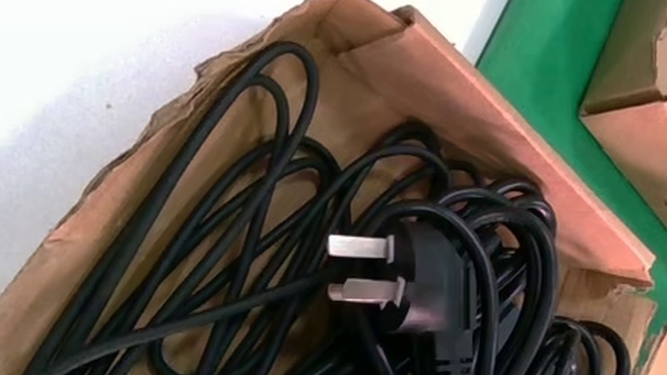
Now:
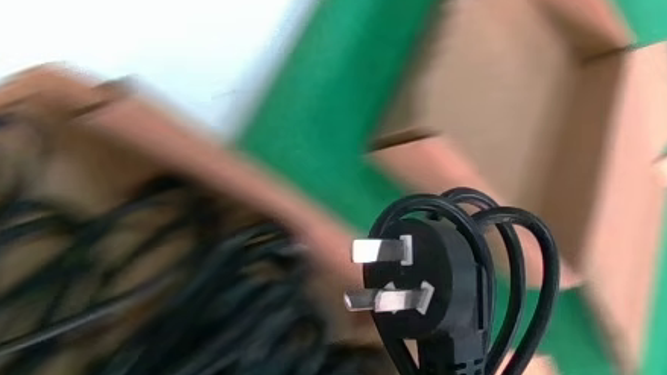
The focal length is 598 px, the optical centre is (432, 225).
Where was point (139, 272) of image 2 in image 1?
hidden
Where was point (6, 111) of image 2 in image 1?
[290, 38]
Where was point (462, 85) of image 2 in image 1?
[664, 52]
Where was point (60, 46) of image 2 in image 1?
out of view
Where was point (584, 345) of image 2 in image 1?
out of view
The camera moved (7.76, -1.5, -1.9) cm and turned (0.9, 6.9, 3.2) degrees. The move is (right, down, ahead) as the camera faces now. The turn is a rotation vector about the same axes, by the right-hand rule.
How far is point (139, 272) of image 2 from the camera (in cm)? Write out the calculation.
Same point in image 1: hidden, so can't triangulate
Depth by eye ≈ 25.8 cm
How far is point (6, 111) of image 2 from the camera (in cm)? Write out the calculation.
Same point in image 1: (290, 38)
Lens distortion: small
Without the rotation = (290, 38) rotated by (-0.9, -6.9, -3.2) degrees = (202, 52)
Shift in x = 202 - 6 = 196 px
Pixels from centre = 202 - 432 = -230 px
Depth = (focal length × move right - pixels from centre × move ahead) / shift = (598 × 7.76 - (-230) × (-1.9)) / 196 = (4640.48 - 437) / 196 = 4203.48 / 196 = 21.4 cm
